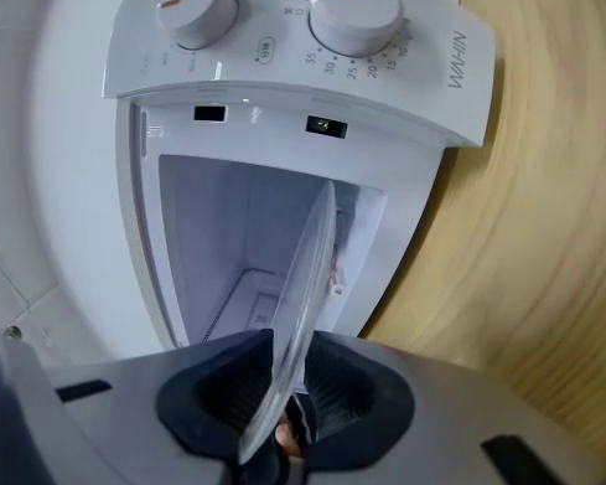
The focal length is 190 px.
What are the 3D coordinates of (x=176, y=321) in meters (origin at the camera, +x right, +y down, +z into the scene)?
(-0.169, 0.108, 0.209)

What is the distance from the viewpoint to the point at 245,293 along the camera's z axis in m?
0.41

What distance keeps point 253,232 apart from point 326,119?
36.2 centimetres

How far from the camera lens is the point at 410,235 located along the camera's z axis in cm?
13.1

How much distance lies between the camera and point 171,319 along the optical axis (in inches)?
8.16

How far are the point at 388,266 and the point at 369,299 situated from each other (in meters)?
0.04

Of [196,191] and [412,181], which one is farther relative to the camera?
[196,191]

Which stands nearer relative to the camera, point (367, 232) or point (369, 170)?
point (369, 170)

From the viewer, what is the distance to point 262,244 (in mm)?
449

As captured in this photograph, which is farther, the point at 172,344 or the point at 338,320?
the point at 172,344

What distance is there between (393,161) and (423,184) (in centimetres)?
2.6

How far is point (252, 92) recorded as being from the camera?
0.09 m

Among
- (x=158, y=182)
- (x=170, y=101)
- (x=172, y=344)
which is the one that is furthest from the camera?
(x=172, y=344)

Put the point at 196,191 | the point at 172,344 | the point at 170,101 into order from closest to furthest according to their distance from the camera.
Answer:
1. the point at 170,101
2. the point at 196,191
3. the point at 172,344

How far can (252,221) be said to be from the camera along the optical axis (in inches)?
16.64

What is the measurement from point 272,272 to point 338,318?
31.9 centimetres

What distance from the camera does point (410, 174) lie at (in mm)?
111

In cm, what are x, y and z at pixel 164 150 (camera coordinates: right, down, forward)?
(-10.6, -7.2, 11.3)

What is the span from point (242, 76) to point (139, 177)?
126mm

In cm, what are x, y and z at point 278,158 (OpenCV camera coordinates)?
(-1.5, -5.4, 11.4)

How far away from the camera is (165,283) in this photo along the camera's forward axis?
0.18 metres

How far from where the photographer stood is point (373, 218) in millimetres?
141
